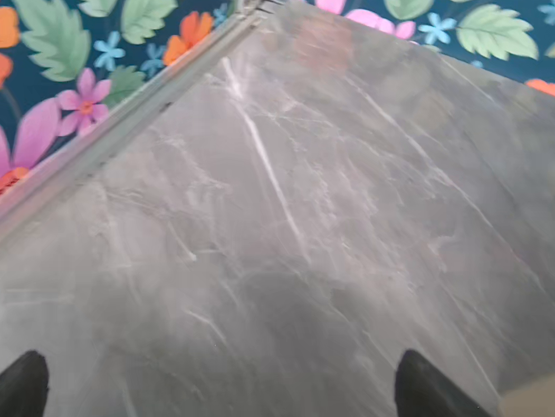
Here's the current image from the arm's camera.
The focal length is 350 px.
Operator: How much distance separates the camera from the surface at (496,27)?
Robot: About 15.8in from the camera.
Operator: Let me check the distance from the surface at (426,410) to the surface at (407,225).
Robot: About 6.7in.
Operator: The surface at (426,410) vs the surface at (216,408), which is nearer the lens?
Robot: The surface at (426,410) is closest.
